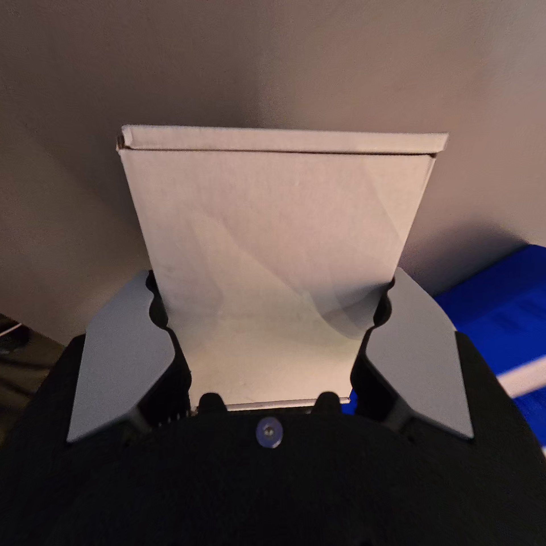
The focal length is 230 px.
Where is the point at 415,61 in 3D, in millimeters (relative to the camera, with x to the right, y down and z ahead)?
(95, -142, 153)

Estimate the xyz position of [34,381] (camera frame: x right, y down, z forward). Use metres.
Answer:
(-0.271, 0.123, 0.260)

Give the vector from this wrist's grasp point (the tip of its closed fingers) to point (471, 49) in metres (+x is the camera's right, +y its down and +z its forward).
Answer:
(0.134, -0.142, 0.008)

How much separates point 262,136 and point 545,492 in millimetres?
106

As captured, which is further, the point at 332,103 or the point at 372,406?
the point at 332,103

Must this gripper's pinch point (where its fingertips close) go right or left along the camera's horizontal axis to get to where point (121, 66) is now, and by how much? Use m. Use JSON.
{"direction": "left", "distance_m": 0.092}

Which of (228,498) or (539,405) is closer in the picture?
(228,498)

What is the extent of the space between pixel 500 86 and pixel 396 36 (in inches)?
3.52

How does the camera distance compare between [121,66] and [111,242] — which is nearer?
[121,66]

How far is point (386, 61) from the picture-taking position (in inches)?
5.98

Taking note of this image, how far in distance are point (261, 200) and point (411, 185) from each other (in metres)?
0.05

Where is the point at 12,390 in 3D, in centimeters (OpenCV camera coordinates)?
(-28.0, 12.7, 24.7)

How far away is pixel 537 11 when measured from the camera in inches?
5.75

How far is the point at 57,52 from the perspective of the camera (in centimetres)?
13.5

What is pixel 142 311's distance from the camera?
0.09 m

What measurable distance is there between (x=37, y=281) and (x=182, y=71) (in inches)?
8.47

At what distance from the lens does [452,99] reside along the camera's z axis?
0.547ft

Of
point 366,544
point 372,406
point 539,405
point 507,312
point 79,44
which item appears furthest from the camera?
point 539,405

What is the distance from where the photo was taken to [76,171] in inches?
6.58

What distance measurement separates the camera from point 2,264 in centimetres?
19.6

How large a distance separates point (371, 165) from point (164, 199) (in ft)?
0.23

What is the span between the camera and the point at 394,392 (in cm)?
6.2

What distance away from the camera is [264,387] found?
0.14m

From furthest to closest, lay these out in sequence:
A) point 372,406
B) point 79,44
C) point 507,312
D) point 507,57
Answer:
point 507,312 → point 507,57 → point 79,44 → point 372,406

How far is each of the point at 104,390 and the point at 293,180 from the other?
84 millimetres

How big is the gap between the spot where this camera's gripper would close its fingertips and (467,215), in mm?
204

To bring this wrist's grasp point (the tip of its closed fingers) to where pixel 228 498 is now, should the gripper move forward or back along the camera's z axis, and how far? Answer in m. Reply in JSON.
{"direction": "back", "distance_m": 0.104}
